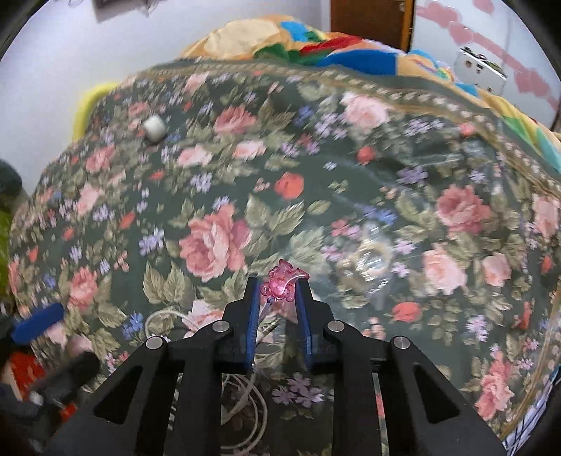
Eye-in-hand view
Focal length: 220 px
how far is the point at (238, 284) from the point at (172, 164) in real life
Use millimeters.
169 mm.

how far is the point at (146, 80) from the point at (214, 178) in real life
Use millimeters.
409 mm.

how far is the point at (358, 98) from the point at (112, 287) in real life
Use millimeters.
307 mm.

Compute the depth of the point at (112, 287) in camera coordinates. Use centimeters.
14.4 cm.

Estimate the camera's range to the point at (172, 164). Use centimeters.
22.2 cm.

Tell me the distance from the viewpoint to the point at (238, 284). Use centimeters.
13.9 cm.

